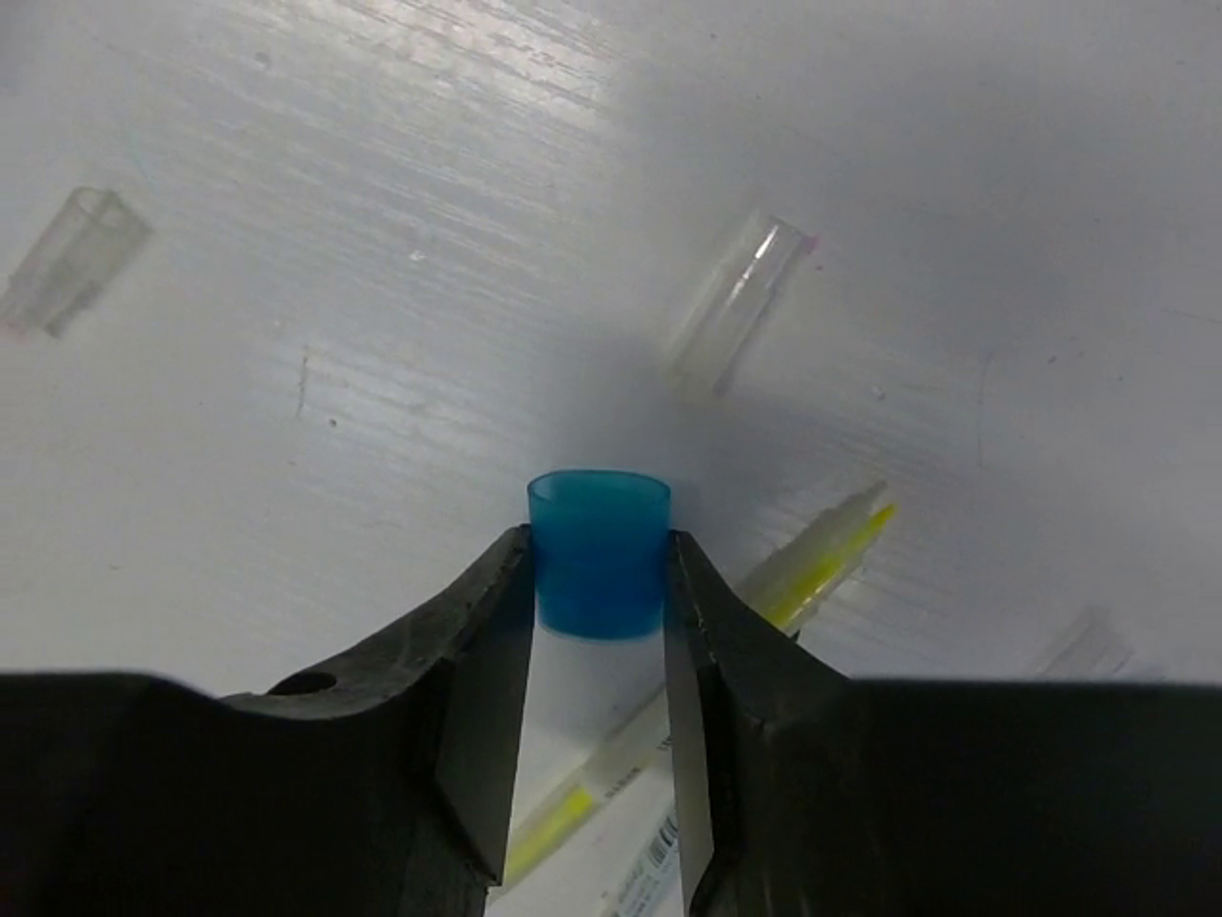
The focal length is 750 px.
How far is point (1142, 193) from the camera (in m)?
0.121
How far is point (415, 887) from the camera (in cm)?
7.2
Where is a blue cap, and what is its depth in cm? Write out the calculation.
Position in the image: (600, 524)
Endpoints: (598, 470), (598, 639)
Span in the image = 639 - 470 = 169 px
True span ~ 3.2 cm
Distance = focal length * true span / span in the image = 750 * 3.2 / 169 = 14.2 cm
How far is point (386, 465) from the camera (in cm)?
14.9
